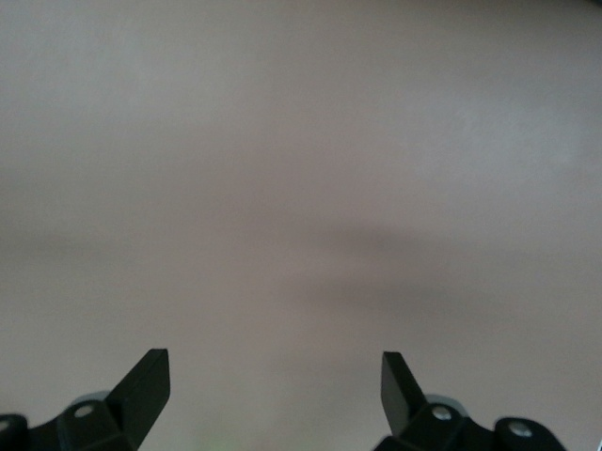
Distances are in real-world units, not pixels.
Between pixel (475,184) and pixel (169,178), what's the distance?
It comes to 45.9 cm.
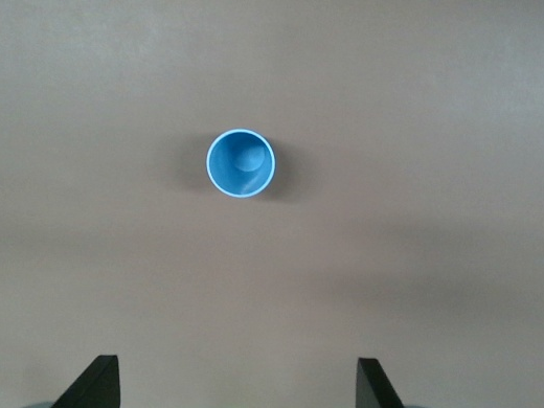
Between pixel (0,150) and pixel (105,388), what's the distance?
It comes to 56.6 cm.
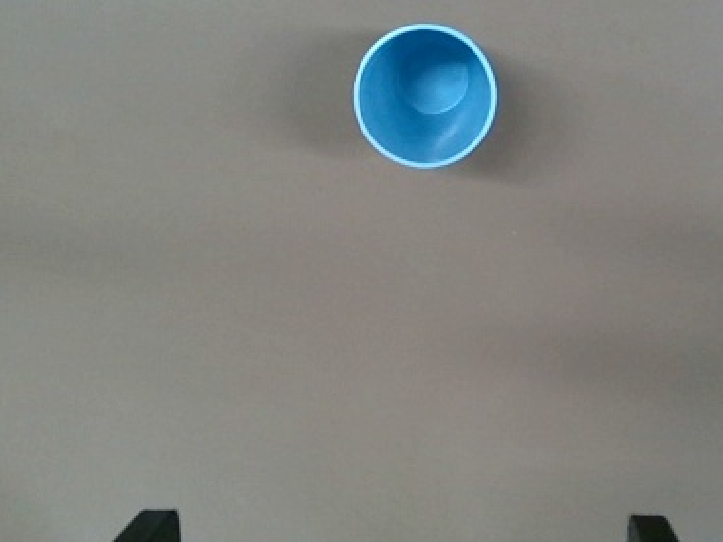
Between pixel (116,499) and pixel (527,146), what's the distance?
It comes to 44.3 cm.
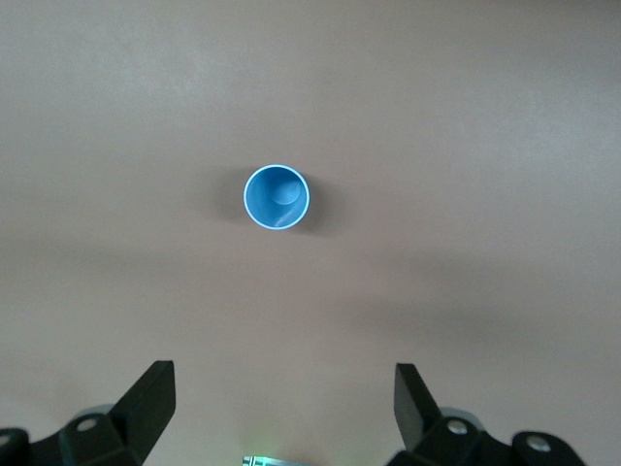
Between pixel (289,254) and pixel (522,27), what's the distance?
It comes to 44.6 cm.
